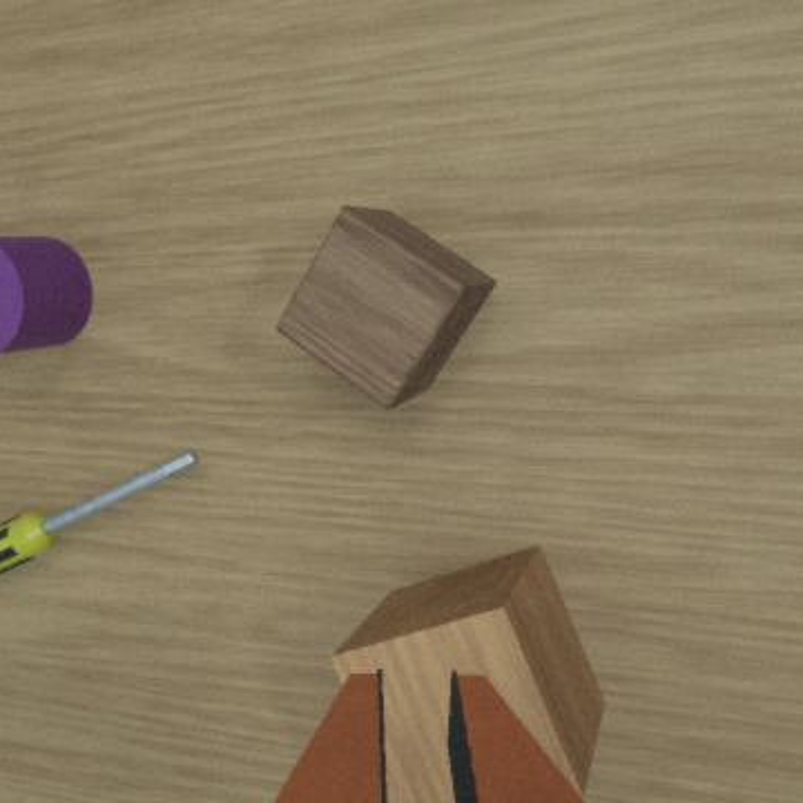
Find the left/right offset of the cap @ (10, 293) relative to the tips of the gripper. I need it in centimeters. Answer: left: 10.0 cm
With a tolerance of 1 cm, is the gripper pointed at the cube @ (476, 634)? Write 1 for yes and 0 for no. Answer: 0
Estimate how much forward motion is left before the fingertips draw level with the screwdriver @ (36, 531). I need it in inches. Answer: about 4.7 in
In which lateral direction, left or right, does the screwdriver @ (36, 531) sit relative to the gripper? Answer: left
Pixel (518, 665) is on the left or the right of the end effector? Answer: right
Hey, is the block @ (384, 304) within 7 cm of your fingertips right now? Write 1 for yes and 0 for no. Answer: 0
